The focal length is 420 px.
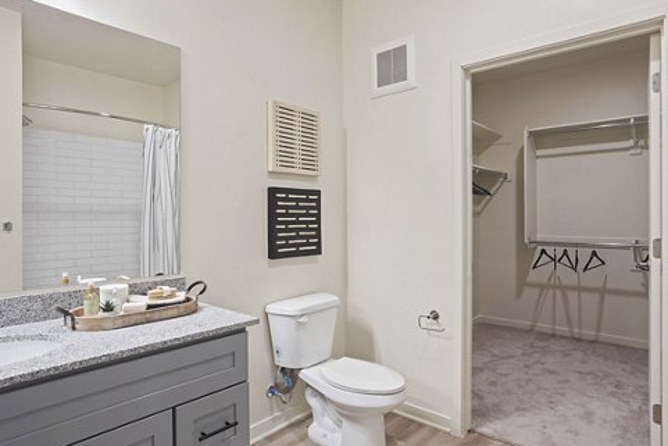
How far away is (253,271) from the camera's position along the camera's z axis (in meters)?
2.28

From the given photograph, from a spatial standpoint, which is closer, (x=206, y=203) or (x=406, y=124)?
(x=206, y=203)

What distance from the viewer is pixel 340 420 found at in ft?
7.19

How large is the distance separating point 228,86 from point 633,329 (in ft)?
13.4

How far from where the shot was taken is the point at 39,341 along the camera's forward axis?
1.34 meters

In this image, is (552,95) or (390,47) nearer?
(390,47)

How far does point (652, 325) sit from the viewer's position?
1876mm

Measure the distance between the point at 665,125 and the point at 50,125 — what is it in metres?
2.45

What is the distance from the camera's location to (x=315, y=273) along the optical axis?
8.70 feet

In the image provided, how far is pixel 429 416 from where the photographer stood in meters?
2.47

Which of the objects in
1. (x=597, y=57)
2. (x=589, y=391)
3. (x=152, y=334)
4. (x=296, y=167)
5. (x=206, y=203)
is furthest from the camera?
(x=597, y=57)

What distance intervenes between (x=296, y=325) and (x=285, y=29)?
66.5 inches

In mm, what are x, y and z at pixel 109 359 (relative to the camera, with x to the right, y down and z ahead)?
(-613, 371, 1139)

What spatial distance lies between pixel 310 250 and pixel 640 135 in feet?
10.9

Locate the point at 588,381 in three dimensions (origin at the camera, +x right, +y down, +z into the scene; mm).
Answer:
(1874, 1170, 3130)

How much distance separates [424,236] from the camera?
8.20 feet

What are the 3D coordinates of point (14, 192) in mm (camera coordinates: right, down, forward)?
(-1135, -108, 1490)

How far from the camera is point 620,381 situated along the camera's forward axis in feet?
10.2

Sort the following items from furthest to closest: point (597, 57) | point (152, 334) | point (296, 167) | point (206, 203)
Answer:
point (597, 57)
point (296, 167)
point (206, 203)
point (152, 334)

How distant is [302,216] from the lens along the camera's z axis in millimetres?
2534

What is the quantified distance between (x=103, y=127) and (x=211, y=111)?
1.69 feet

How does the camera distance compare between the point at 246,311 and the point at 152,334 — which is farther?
the point at 246,311

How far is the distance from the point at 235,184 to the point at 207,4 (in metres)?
0.88
